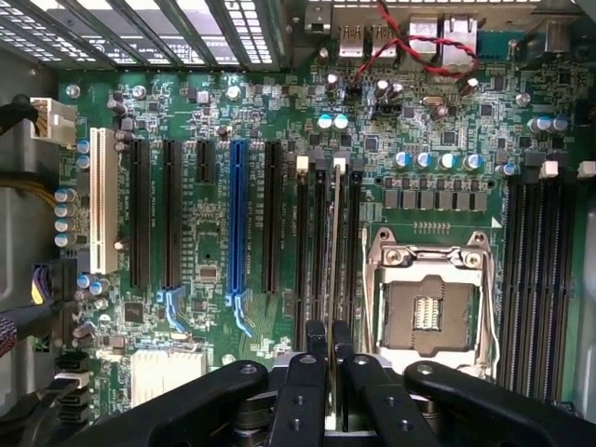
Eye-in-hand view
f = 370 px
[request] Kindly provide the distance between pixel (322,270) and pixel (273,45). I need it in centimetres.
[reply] 13 cm
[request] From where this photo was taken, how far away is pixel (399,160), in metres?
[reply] 0.21 m
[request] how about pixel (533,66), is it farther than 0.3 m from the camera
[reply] No
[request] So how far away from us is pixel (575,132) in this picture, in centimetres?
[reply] 21 cm
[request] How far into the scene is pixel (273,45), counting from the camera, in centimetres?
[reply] 18 cm
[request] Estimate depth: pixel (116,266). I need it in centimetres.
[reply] 22 cm
